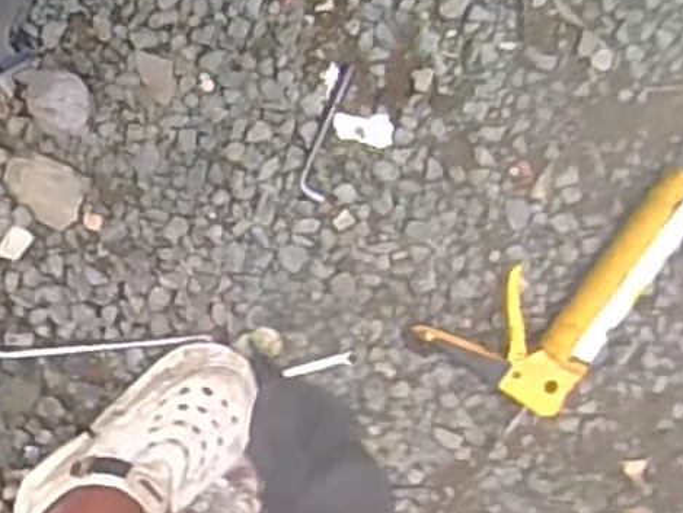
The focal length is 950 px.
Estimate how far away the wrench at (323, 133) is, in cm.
98.1
